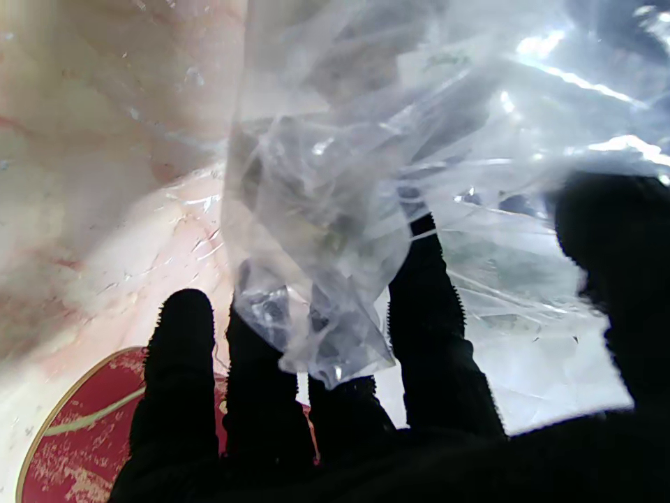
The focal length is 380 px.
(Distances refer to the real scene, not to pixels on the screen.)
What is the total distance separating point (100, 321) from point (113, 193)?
7.0 cm

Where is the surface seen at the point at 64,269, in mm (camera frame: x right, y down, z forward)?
(-125, 8, 176)

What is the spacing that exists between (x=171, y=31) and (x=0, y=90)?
0.317 feet

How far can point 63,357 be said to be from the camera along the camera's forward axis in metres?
0.19

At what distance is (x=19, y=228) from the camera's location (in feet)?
0.49

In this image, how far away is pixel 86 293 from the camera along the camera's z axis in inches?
7.56

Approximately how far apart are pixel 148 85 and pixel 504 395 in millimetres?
600

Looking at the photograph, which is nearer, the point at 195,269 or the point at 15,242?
the point at 15,242

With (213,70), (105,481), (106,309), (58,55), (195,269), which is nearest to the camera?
(58,55)

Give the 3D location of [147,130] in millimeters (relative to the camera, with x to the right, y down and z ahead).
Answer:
(-100, -65, 203)

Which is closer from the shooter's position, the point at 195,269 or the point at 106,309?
the point at 106,309

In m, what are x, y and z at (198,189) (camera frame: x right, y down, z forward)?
(-0.095, -0.043, 0.267)

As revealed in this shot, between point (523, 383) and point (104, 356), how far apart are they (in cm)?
58.7

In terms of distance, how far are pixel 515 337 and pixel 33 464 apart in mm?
674

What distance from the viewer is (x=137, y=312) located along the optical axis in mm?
236

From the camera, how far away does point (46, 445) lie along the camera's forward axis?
18.4 cm

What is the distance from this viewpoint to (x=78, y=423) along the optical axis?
189mm

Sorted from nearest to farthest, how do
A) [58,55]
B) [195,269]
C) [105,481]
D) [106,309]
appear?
[58,55] < [105,481] < [106,309] < [195,269]

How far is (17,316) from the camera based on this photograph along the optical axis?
0.16m

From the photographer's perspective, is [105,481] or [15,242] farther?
[105,481]

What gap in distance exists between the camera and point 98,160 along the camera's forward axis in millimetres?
177

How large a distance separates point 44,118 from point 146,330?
0.482ft

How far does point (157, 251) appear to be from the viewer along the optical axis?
0.24 m
